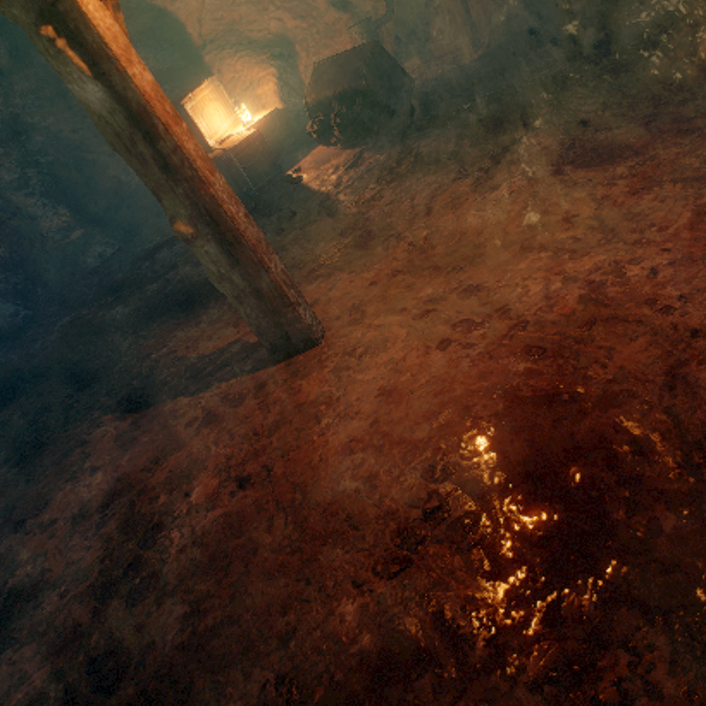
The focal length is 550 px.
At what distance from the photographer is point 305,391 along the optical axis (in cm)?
444

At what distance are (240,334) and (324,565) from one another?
3.27 meters

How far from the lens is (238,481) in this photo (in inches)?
159

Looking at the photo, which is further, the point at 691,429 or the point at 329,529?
the point at 329,529

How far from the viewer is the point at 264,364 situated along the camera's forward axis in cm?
512

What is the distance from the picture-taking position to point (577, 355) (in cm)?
322

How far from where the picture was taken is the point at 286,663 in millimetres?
2701

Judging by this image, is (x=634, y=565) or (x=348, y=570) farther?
(x=348, y=570)

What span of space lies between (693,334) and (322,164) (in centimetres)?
747

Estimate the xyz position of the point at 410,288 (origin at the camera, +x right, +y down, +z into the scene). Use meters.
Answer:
(0.53, -0.58, 4.86)

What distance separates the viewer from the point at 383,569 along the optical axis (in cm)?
284

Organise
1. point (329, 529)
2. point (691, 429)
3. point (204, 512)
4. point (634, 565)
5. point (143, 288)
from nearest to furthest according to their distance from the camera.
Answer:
point (634, 565)
point (691, 429)
point (329, 529)
point (204, 512)
point (143, 288)

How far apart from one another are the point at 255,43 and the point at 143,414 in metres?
9.53

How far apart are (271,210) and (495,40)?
533 cm

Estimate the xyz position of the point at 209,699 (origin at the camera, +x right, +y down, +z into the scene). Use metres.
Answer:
(-0.67, 1.67, 2.80)

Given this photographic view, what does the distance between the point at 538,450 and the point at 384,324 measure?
6.63 feet

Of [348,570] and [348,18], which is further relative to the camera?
[348,18]

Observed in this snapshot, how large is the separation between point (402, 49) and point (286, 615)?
37.8 ft

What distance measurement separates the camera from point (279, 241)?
726 centimetres

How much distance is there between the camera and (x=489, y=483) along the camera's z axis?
9.38 ft

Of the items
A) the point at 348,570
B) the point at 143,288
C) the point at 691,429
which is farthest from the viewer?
the point at 143,288

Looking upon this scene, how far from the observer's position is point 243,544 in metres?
3.53

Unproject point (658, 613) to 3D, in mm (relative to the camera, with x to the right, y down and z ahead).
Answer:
(1207, 1027, 2065)
